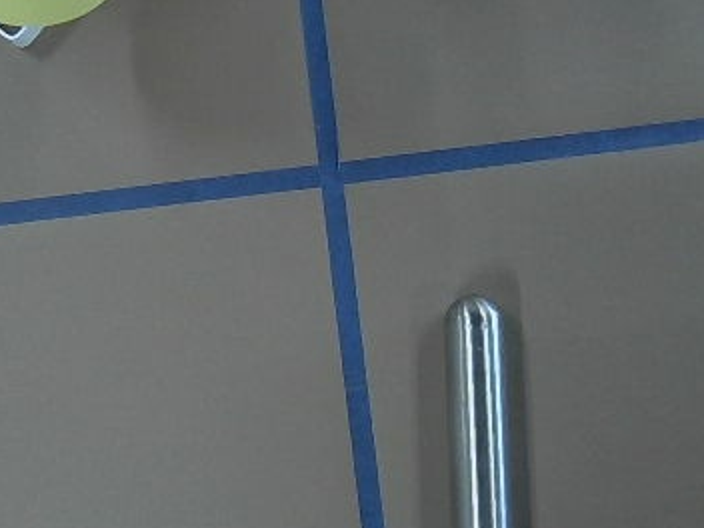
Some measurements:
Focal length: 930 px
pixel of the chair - not visible
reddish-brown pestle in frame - no
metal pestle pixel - x=481, y=515
